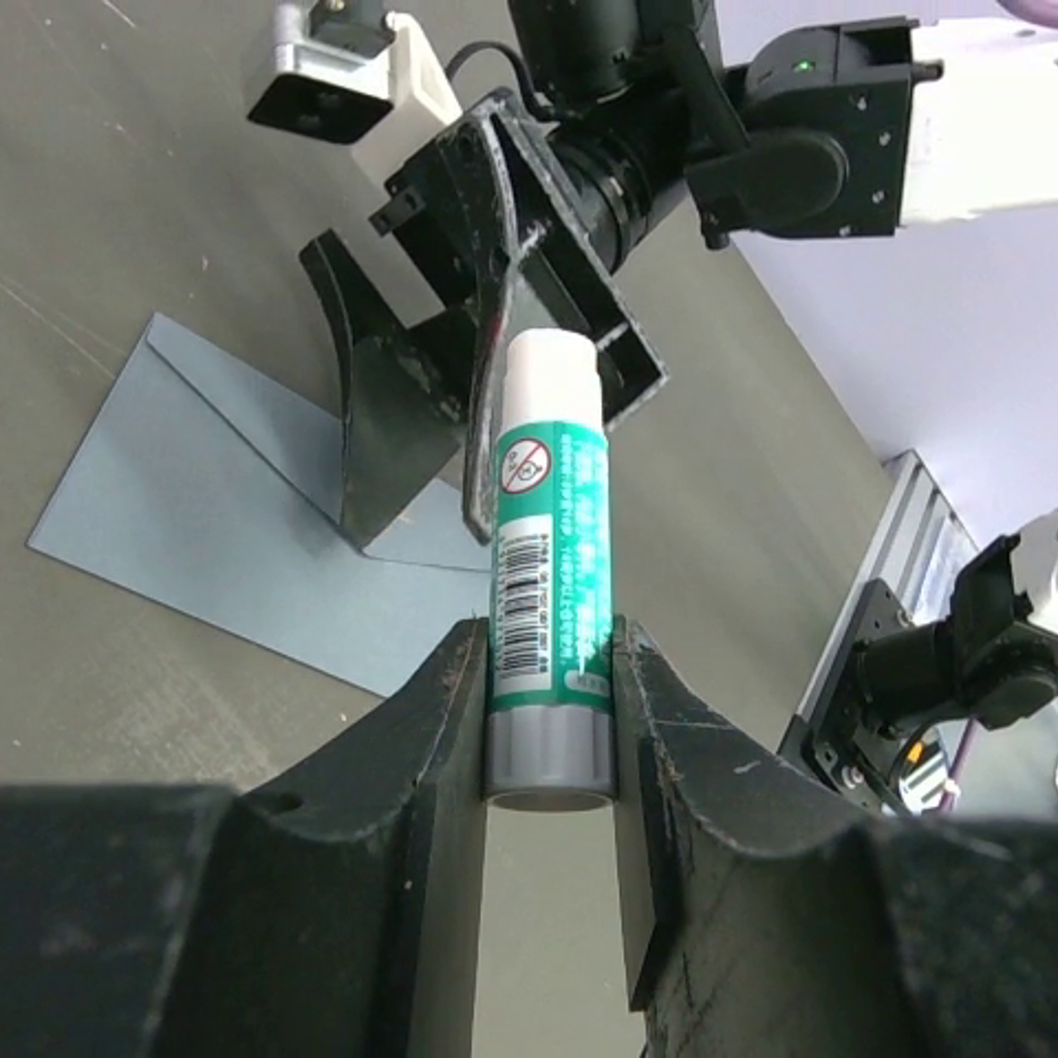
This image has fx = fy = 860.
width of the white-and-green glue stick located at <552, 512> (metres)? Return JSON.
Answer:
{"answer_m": 0.019}
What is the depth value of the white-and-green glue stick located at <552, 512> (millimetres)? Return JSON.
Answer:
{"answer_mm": 134}
